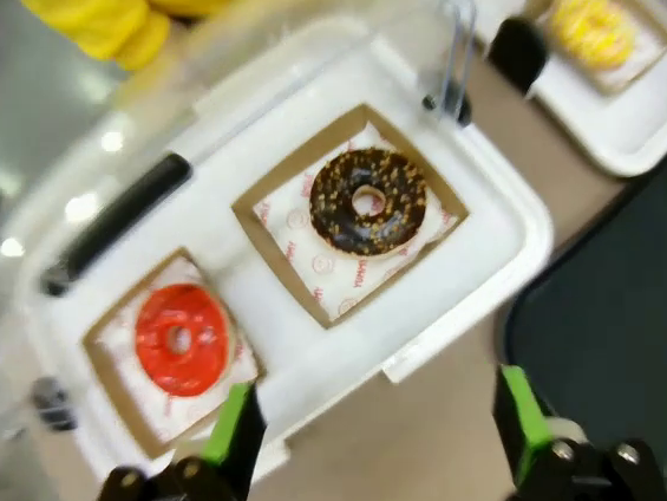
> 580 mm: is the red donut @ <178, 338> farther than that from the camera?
No.
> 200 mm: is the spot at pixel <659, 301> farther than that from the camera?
Yes.
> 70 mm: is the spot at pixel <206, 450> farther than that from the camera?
Yes.
